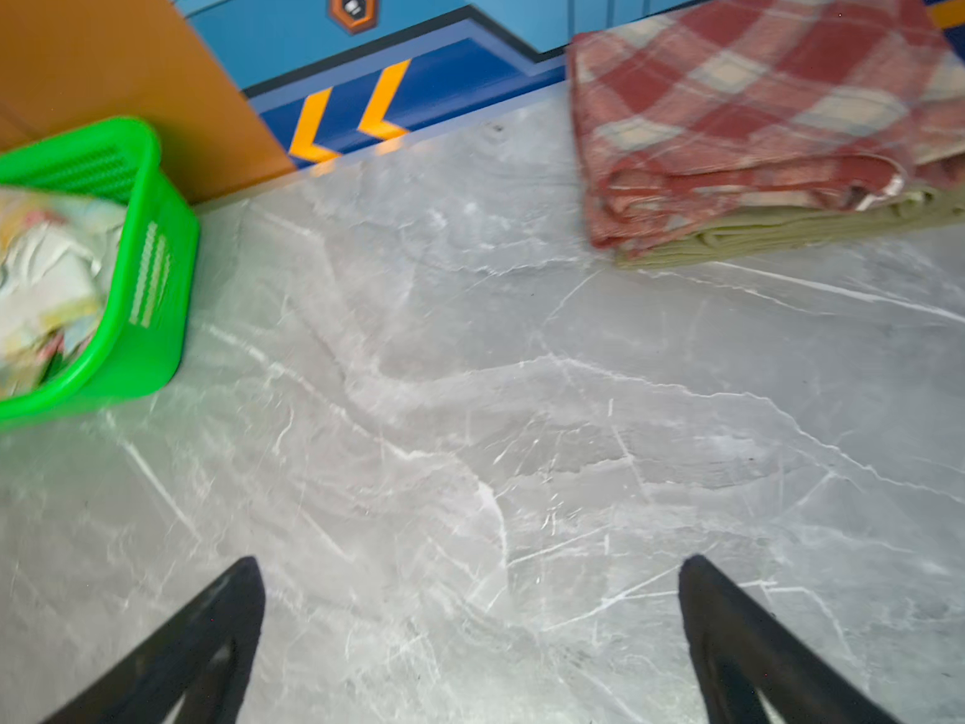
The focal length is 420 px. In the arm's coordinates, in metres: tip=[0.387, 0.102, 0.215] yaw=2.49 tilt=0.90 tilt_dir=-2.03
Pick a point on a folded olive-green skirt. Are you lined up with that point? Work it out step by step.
Folded olive-green skirt: pixel (804, 227)
Spot straight below the gripper: (539, 548)
Gap right in the picture ≈ 0.205 m
Gap up in the picture ≈ 0.196 m
Picture right, in the arm's axes = (cos(yaw), sin(yaw)) = (cos(2.49), sin(2.49)) = (-0.795, 0.606)
Picture up, in the arm's axes = (-sin(yaw), cos(yaw)) = (-0.606, -0.795)
Move = gap right · picture right + gap up · picture up = 0.205 · (-0.795, 0.606) + 0.196 · (-0.606, -0.795) = (-0.282, -0.032) m
Goal = tip + move = (0.387, 0.102) + (-0.282, -0.032) = (0.105, 0.070) m
Length of the move = √((-0.282)² + (-0.032)²) = 0.284 m
Lined up (within 0.02 m)? 0.284 ≥ 0.02, so no
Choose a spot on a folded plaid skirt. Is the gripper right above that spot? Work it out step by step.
Folded plaid skirt: pixel (759, 94)
Spot straight below the gripper: (539, 548)
Gap right in the picture ≈ 0.178 m
Gap up in the picture ≈ 0.269 m
Picture right, in the arm's axes = (cos(yaw), sin(yaw)) = (cos(2.49), sin(2.49)) = (-0.795, 0.606)
Picture up, in the arm's axes = (-sin(yaw), cos(yaw)) = (-0.606, -0.795)
Move = gap right · picture right + gap up · picture up = 0.178 · (-0.795, 0.606) + 0.269 · (-0.606, -0.795) = (-0.305, -0.106) m
Goal = tip + move = (0.387, 0.102) + (-0.305, -0.106) = (0.082, -0.004) m
Length of the move = √((-0.305)² + (-0.106)²) = 0.323 m
Lined up (within 0.02 m)? 0.323 ≥ 0.02, so no
